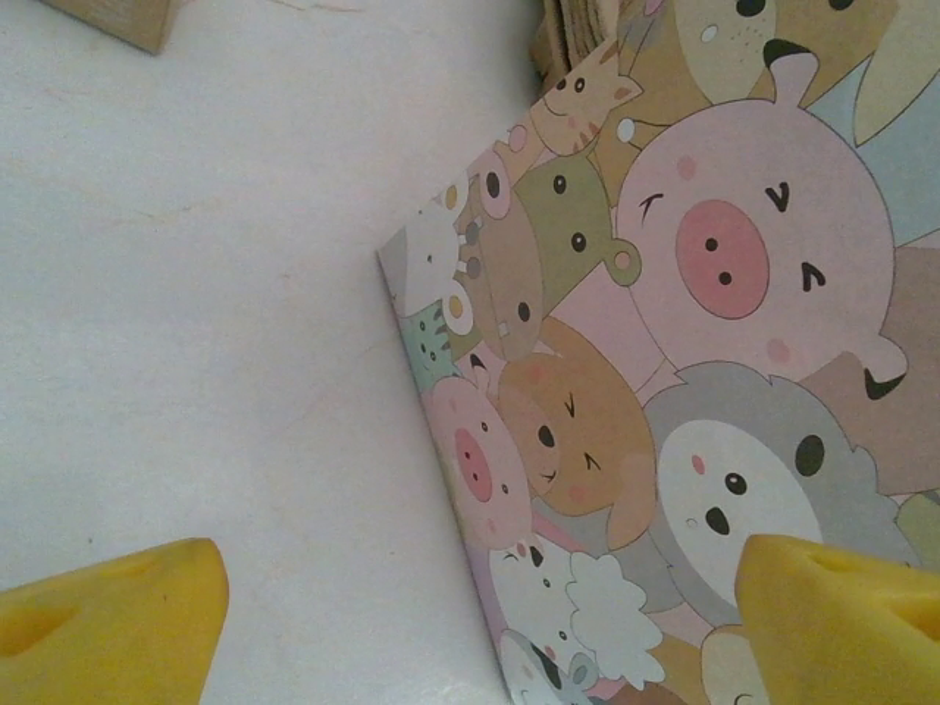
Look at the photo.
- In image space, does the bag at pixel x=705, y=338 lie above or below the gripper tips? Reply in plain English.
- In the image, the bag at pixel x=705, y=338 is above the gripper tips.
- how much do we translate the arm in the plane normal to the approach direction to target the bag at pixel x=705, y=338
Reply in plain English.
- For a straight-on approach to the bag at pixel x=705, y=338, shift the end effector 5.3 cm to the right and 1.6 cm up.
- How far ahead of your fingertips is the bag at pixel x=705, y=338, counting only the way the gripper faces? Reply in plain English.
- Projected onto the approach axis, the distance from the fingertips to the bag at pixel x=705, y=338 comes to 5.5 cm.
